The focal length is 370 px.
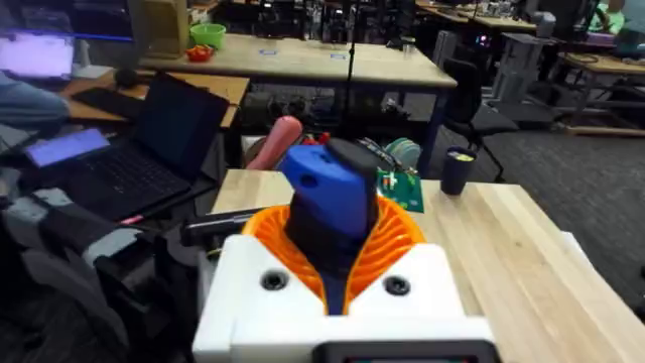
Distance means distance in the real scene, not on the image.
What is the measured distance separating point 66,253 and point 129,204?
0.407 m

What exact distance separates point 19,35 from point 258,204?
164.9cm

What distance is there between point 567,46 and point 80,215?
436.3 cm

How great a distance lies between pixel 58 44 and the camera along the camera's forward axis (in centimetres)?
170.1

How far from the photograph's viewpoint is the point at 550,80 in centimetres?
405.1

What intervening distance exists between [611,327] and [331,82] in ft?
6.007

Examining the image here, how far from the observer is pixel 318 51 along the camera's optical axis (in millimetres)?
2611

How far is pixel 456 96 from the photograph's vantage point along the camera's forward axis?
94.29 inches

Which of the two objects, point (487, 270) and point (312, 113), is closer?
point (487, 270)

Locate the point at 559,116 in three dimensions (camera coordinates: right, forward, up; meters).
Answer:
(2.422, 3.828, 0.623)

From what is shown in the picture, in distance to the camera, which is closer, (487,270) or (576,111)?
(487,270)

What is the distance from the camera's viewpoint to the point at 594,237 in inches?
88.60

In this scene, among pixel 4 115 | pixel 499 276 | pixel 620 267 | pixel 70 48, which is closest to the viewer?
pixel 499 276

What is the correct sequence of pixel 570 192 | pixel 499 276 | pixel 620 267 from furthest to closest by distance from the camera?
1. pixel 570 192
2. pixel 620 267
3. pixel 499 276

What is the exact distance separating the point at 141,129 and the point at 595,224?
264.6 centimetres

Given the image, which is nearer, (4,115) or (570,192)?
(4,115)

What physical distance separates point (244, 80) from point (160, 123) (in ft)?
3.478

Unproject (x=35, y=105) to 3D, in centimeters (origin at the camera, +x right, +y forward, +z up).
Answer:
(-102.9, 130.0, 25.1)

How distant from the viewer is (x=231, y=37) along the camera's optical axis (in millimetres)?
2752

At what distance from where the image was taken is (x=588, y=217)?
7.957 ft

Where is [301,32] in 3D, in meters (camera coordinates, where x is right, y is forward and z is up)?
(-0.260, 3.823, 1.490)

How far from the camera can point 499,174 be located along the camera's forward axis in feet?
9.059

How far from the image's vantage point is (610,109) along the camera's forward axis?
396.4 centimetres
